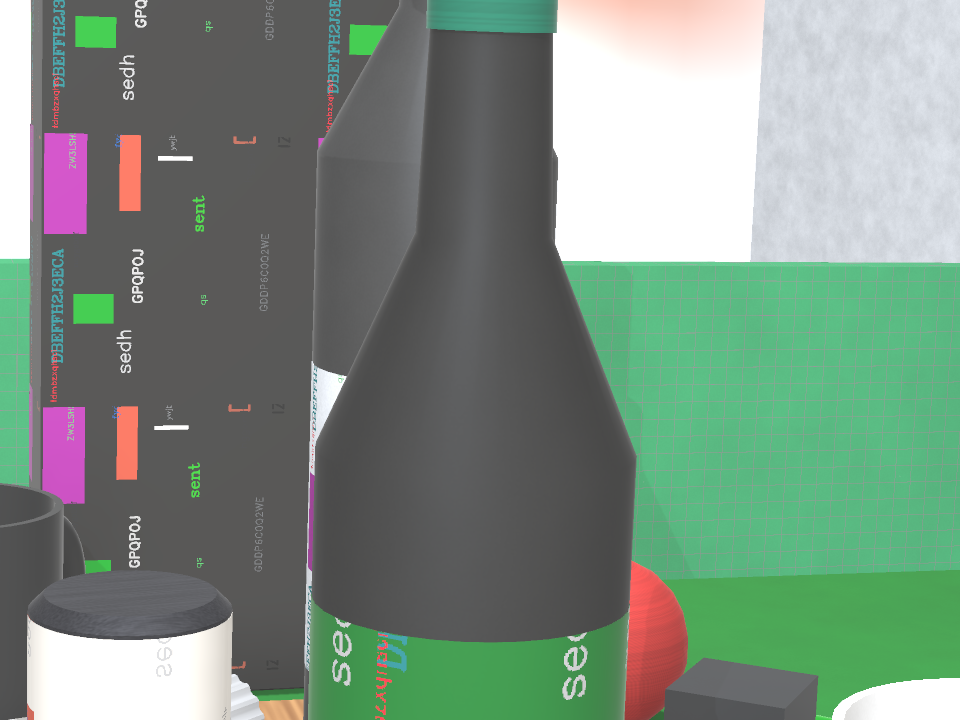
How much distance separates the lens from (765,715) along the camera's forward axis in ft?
2.648

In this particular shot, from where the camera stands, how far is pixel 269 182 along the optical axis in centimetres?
91.0

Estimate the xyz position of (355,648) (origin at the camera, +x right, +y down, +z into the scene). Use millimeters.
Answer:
(-28, 66, 513)

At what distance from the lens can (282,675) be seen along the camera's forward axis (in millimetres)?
947

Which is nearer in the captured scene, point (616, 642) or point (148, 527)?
point (616, 642)

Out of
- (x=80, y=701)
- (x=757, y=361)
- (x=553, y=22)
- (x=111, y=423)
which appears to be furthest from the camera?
(x=757, y=361)

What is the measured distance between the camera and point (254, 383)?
922 millimetres

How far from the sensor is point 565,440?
19.90 inches

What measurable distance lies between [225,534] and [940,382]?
556mm

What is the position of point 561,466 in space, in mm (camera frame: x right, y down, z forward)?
(18, 24, 503)

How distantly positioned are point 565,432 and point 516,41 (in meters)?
0.088

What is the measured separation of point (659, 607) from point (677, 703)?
69 millimetres

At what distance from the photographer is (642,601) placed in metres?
0.880

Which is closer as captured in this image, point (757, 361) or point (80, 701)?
point (80, 701)

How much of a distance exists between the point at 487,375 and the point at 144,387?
43.0cm

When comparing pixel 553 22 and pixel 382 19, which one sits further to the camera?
pixel 382 19

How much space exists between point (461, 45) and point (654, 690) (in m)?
0.430

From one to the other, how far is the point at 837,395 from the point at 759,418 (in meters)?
0.050

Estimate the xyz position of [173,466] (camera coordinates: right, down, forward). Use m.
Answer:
(-0.125, 0.043, 0.919)

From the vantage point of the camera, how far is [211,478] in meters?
0.924

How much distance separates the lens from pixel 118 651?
0.567 m

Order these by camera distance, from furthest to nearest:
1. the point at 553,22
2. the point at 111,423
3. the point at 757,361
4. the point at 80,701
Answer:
the point at 757,361, the point at 111,423, the point at 80,701, the point at 553,22

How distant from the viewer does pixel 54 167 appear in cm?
88.6
